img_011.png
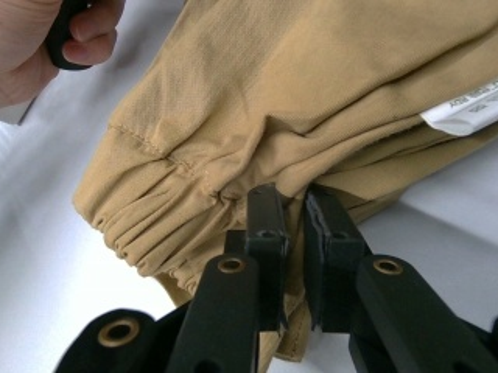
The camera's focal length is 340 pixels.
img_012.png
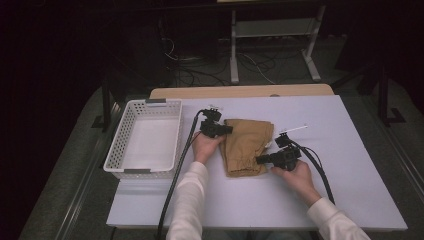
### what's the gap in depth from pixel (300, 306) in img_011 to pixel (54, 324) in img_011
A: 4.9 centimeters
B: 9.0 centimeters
B

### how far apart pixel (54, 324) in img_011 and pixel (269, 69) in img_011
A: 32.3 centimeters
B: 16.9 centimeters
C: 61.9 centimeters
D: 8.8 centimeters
B

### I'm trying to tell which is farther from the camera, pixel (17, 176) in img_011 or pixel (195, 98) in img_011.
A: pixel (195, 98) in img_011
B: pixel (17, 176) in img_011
B

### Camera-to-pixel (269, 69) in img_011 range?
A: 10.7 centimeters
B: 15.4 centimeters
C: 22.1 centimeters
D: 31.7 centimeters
A

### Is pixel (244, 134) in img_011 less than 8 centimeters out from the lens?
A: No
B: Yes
A

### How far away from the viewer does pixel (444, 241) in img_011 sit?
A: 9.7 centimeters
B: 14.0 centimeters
A

